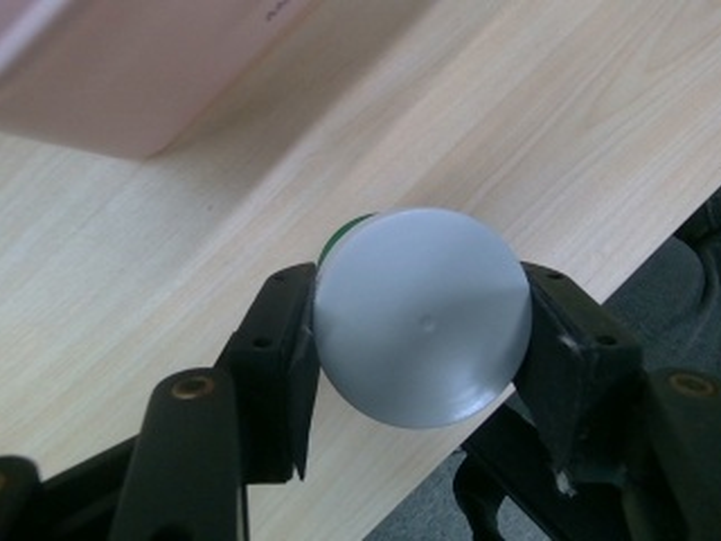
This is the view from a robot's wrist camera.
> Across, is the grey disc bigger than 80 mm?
no
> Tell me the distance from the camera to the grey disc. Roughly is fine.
81 mm
